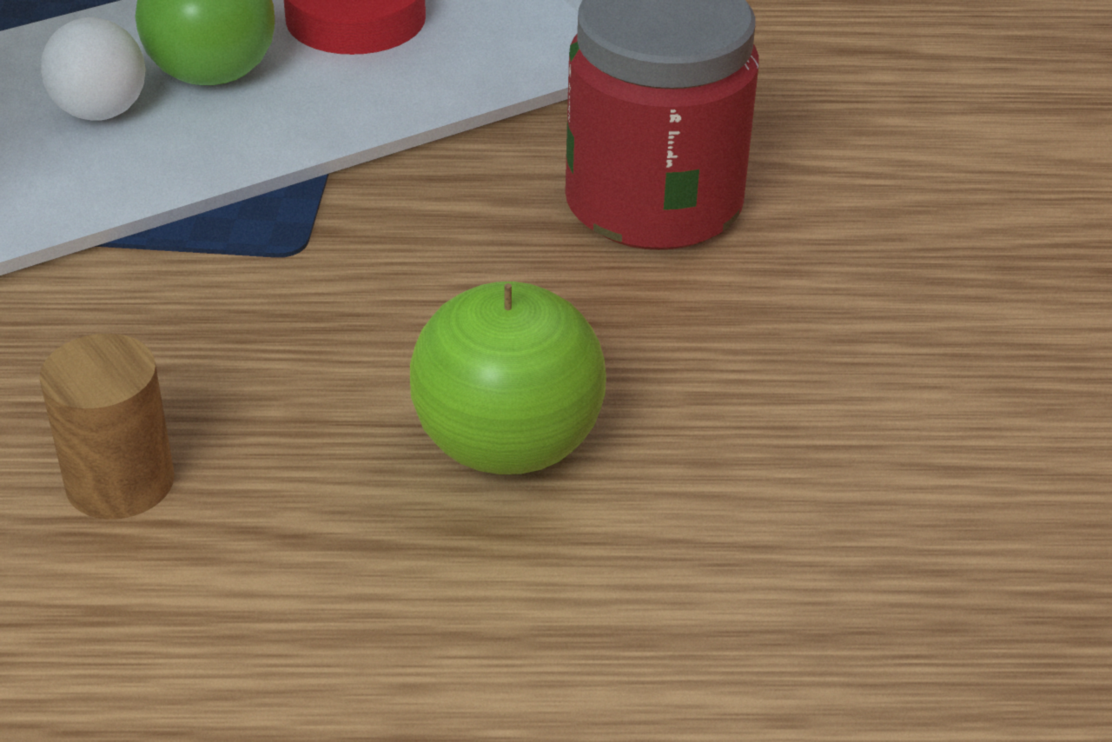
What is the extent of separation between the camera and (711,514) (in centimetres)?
64.5

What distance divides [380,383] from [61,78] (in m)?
0.219

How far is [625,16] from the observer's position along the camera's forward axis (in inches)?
28.36

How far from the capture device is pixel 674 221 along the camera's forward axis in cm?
74.5

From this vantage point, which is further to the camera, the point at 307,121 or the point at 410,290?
the point at 307,121

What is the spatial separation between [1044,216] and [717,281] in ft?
0.513

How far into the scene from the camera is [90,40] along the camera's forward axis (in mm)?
782

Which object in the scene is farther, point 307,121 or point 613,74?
point 307,121

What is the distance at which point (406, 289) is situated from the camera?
738 millimetres

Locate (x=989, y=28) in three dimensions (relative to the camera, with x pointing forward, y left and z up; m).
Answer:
(0.907, -0.221, 0.175)

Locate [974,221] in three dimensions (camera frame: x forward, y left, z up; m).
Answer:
(0.782, -0.184, 0.066)

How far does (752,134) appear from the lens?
830mm

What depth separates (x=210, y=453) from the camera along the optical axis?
66.3 centimetres

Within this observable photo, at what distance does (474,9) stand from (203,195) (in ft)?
0.648

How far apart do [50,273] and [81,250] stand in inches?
0.72

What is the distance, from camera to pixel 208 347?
2.325 ft

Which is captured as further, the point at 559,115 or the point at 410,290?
the point at 559,115
